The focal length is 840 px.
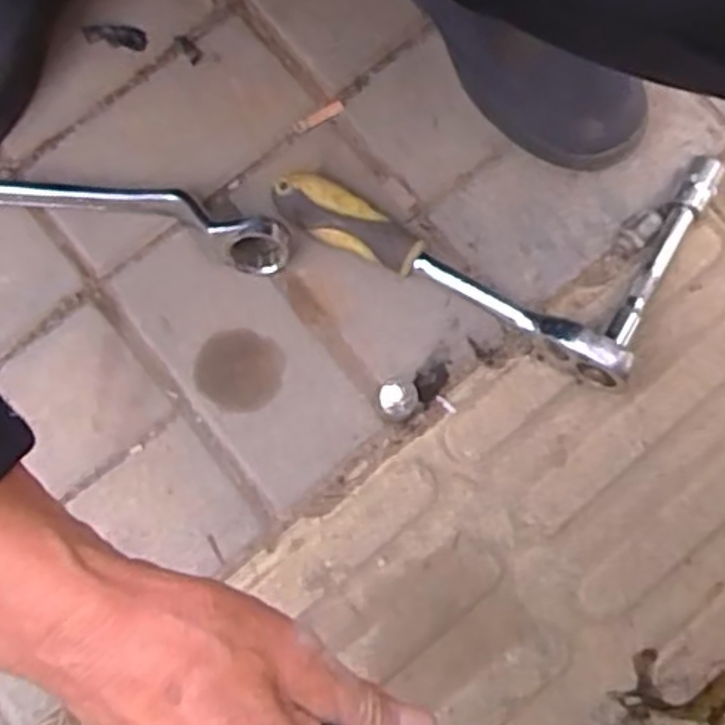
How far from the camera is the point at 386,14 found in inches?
22.80

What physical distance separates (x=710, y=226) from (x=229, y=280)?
1.052 ft

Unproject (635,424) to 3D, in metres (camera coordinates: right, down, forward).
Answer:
(0.173, 0.039, 0.540)

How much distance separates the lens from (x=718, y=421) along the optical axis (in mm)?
544

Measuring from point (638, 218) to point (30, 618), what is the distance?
17.33 inches

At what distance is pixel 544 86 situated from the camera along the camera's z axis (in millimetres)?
525

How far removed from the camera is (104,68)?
572 millimetres

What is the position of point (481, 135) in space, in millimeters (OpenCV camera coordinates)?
(80, -155, 565)

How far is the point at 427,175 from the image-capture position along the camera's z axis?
564mm

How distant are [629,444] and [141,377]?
0.315m

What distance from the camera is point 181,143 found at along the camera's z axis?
0.563 meters

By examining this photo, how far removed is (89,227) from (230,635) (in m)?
0.360

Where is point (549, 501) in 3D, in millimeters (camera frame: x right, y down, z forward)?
(116, 86, 530)

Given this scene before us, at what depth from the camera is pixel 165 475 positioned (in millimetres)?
532

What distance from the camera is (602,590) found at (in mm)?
523

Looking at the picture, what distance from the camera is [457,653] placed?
0.516 meters

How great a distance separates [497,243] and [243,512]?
239 millimetres

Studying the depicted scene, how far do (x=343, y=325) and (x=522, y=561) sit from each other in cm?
18.7
